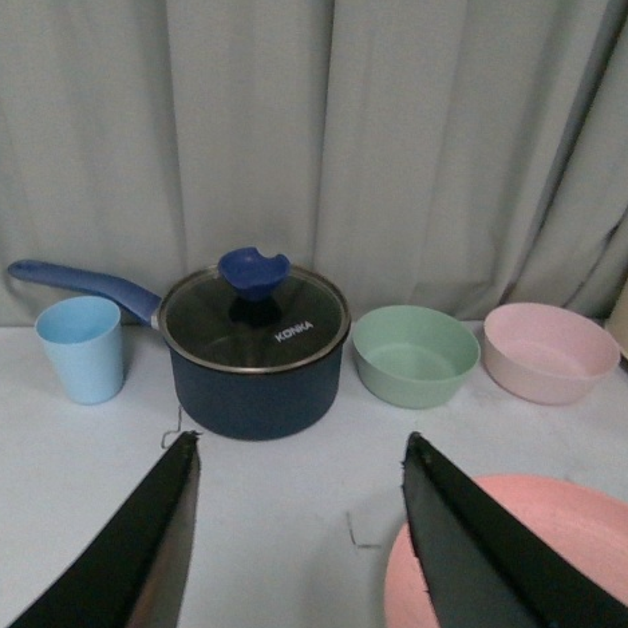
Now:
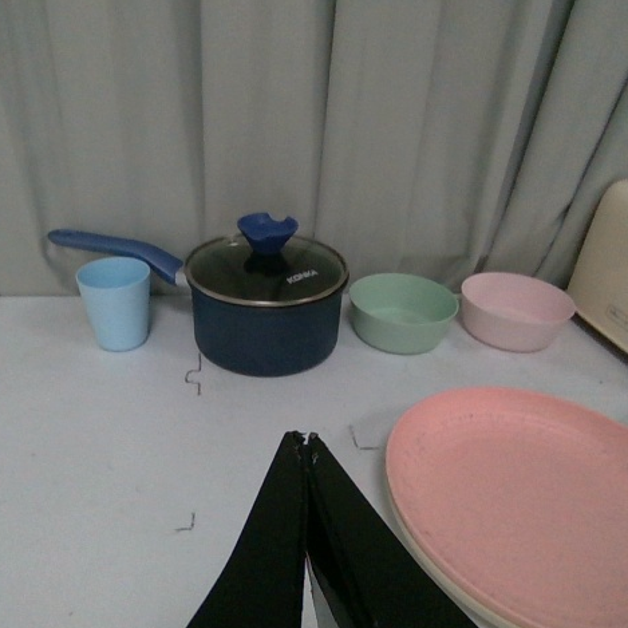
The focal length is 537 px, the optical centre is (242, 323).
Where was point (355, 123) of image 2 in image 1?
[360, 142]
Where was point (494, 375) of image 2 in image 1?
[520, 437]
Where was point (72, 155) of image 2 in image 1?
[26, 183]
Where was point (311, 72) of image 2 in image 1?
[305, 82]
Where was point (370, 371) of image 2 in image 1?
[374, 431]
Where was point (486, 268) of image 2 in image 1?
[515, 295]
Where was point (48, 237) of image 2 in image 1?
[9, 271]
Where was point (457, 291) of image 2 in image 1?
[479, 327]
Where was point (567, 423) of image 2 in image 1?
[609, 523]
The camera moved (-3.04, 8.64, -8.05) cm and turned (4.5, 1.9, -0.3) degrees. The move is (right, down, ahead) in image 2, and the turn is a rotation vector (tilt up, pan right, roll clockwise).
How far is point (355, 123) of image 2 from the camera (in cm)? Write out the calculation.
In image 1: (360, 142)
Lens distortion: small
Corrected for the turn = (360, 142) rotated by (-4.5, -1.9, 0.3) degrees = (340, 189)
Disparity in y = 189 - 123 = 66 px
Pixels from centre = 189 - 323 = -134 px
Depth = (focal length · move down - pixels from centre · move ahead) / disparity = (537 · 8.64 - (-134) · (-8.05)) / 66 = (4639.68 - 1078.7) / 66 = 3560.98 / 66 = 54.0 cm
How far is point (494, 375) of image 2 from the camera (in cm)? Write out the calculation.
In image 1: (520, 437)
Lens distortion: small
Corrected for the turn = (520, 437) rotated by (-4.5, -1.9, 0.3) degrees = (502, 481)
Disparity in y = 481 - 375 = 106 px
Pixels from centre = 481 - 323 = 158 px
Depth = (focal length · move down - pixels from centre · move ahead) / disparity = (537 · 8.64 - 158 · (-8.05)) / 106 = (4639.68 - (-1271.9)) / 106 = 5911.58 / 106 = 55.8 cm
